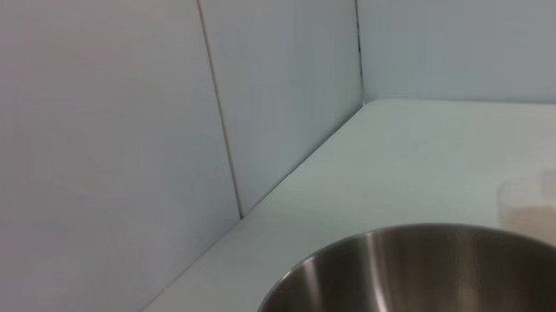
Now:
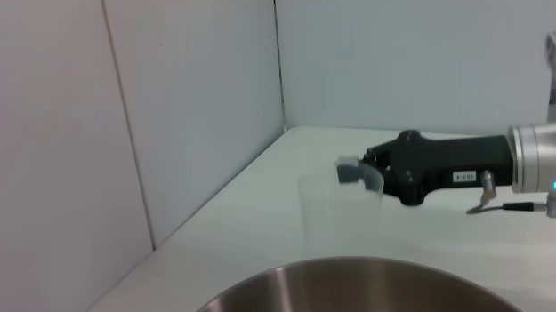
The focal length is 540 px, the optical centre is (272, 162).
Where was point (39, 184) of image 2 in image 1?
[145, 154]
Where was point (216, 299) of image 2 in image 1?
[311, 257]
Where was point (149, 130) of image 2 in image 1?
[237, 104]
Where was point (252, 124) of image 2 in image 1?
[332, 97]
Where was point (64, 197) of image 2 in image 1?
[166, 166]
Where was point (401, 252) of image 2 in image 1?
[487, 223]
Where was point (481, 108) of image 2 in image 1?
out of view
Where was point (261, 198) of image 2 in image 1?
[343, 170]
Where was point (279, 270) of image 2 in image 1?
[368, 235]
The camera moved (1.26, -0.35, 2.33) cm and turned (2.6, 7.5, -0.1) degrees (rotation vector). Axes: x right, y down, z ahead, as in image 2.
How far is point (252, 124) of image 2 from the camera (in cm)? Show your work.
Same point in image 1: (332, 97)
Lens distortion: small
Without the rotation = (332, 97) rotated by (-2.6, -7.5, 0.1) degrees = (261, 122)
Shift in x = 261 − 252 = 9 px, too small to triangulate
Depth by eye ≈ 78.5 cm
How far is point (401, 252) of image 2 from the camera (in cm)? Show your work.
Same point in image 1: (487, 223)
Lens distortion: small
Without the rotation = (487, 223) rotated by (-2.6, -7.5, 0.1) degrees = (410, 245)
Shift in x = 410 − 401 = 9 px, too small to triangulate
Depth by eye ≈ 53.6 cm
